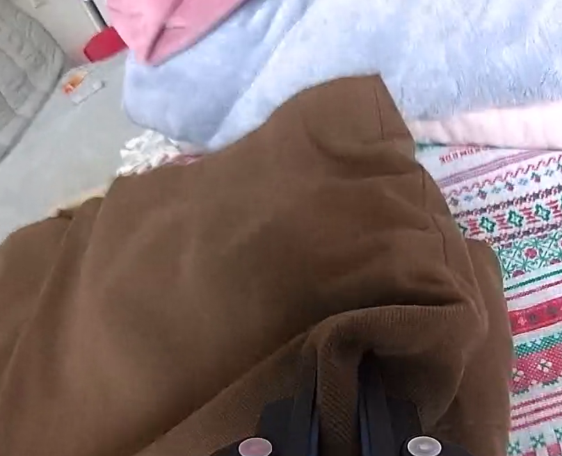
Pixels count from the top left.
Is point (55,24) nearer to the camera than point (442,335), or the other way round?
Answer:
Point (442,335).
So how far away from us is point (368,331) in this picture in centimetres? Round it.
Answer:
10 centimetres.
With point (467,117) as zero, what's the depth of point (61,224) in centimetres? Round it.
Answer:
8 centimetres.
the depth at point (134,215) in centimetres? Round it.
Answer:
29 centimetres.
Could you estimate how far point (492,289) is from the camera in centimetres? Round it.
Answer:
17 centimetres.
How far is point (368,331) from point (492,289) in centimetres? Round it.
Answer:
9 centimetres.
How far from point (442,335) is point (61,224) in centimetres? Round it.
Answer:
35 centimetres.
